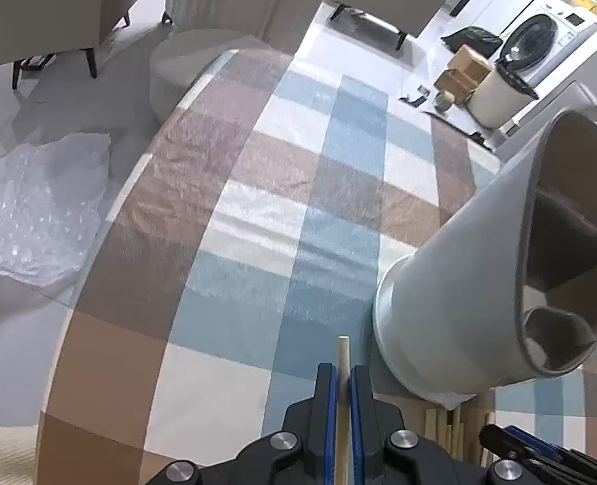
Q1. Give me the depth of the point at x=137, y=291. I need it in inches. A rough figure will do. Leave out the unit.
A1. 7

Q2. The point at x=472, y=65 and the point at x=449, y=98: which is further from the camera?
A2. point at x=472, y=65

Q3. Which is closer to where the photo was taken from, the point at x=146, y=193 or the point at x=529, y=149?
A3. point at x=529, y=149

